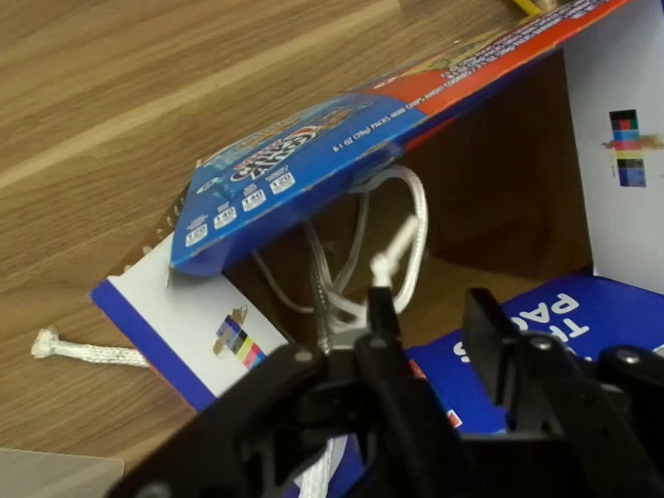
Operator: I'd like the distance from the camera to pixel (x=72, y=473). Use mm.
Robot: 489
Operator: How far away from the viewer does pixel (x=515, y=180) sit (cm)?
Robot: 45.6
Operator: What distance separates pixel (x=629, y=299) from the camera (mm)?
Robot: 279
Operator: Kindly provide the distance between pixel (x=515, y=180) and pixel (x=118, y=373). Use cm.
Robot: 40.2
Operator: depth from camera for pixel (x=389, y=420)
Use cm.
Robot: 9.0
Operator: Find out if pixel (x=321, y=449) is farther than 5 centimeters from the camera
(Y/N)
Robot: Y
